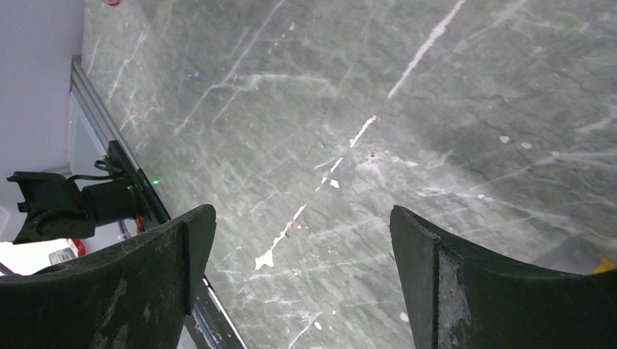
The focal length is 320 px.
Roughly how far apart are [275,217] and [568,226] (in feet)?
0.728

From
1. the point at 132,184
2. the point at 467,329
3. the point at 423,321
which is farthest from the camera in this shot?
the point at 132,184

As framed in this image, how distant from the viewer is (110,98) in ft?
1.658

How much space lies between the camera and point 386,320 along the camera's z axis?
9.63 inches

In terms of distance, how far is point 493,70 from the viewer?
0.555 feet

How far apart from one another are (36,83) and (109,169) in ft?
0.796

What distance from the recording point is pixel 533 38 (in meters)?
0.156

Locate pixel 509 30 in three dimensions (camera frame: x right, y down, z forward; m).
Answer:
(0.101, -0.074, 0.161)

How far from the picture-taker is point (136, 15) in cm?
40.1

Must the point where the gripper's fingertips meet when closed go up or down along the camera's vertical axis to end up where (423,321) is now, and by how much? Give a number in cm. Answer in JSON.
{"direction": "down", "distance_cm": 3.0}

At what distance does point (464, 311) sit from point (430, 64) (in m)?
0.154

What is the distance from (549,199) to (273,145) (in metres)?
0.207

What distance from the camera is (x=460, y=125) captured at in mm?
185

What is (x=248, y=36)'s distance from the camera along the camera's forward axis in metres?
0.281

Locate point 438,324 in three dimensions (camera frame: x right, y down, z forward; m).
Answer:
(0.036, 0.044, 0.091)

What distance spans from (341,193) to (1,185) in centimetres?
40.6

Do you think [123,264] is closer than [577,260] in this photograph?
Yes

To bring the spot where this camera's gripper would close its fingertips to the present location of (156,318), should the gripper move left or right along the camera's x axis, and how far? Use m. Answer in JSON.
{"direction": "left", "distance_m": 0.041}

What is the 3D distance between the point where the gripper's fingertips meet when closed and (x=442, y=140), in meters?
0.102

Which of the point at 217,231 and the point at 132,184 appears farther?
the point at 132,184

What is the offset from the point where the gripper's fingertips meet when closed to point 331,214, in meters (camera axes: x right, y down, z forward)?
(0.020, 0.015, 0.110)

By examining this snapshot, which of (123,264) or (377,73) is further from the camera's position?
(377,73)

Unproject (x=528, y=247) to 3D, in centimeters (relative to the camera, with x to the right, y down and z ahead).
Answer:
(12.0, 4.2, 17.4)

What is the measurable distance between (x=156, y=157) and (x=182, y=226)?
1.222ft

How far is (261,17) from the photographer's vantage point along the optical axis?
0.874ft

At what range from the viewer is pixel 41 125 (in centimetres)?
62.2

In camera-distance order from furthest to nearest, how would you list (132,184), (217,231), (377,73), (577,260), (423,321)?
(132,184), (217,231), (377,73), (577,260), (423,321)
